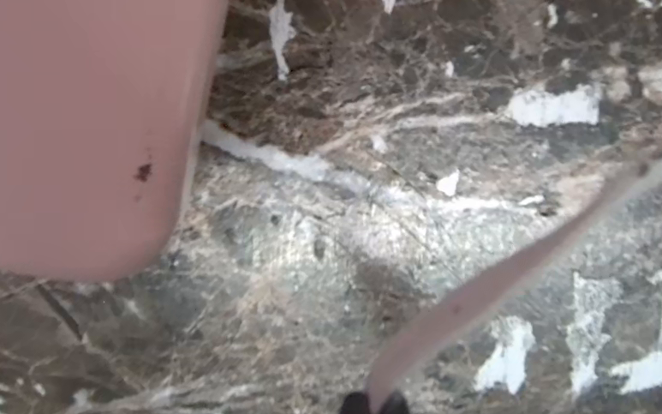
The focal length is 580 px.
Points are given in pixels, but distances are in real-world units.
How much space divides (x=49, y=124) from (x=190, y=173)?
2.5 cm

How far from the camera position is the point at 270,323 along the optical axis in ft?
0.517

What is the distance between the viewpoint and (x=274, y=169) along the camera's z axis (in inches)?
5.49

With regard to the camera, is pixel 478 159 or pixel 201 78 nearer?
pixel 201 78

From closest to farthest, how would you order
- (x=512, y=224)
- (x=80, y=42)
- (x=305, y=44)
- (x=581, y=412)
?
(x=80, y=42) → (x=305, y=44) → (x=512, y=224) → (x=581, y=412)

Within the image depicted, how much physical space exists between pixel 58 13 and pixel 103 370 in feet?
0.314

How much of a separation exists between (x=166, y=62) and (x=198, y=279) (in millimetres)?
66

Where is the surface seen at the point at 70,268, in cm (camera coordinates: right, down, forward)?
(-4.7, 0.9, 11.3)

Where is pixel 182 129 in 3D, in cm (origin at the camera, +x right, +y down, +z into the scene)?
(-2.6, -1.4, 10.4)

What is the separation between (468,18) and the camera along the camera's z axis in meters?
0.127

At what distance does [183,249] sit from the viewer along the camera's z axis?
0.147 metres

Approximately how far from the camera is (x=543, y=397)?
17.4 centimetres

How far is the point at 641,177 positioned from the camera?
0.145 meters

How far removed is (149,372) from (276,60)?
8.4 cm

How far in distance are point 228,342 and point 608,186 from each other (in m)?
0.105

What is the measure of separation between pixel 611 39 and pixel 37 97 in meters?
0.123

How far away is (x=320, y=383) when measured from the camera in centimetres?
16.7

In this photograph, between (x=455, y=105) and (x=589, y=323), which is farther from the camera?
(x=589, y=323)

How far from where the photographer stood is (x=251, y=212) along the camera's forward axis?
144 millimetres

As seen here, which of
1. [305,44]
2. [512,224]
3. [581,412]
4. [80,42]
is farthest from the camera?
[581,412]

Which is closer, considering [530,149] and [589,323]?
[530,149]

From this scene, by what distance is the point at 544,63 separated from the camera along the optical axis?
0.132 m

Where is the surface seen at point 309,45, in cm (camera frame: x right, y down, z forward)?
(-0.5, -3.5, 12.7)
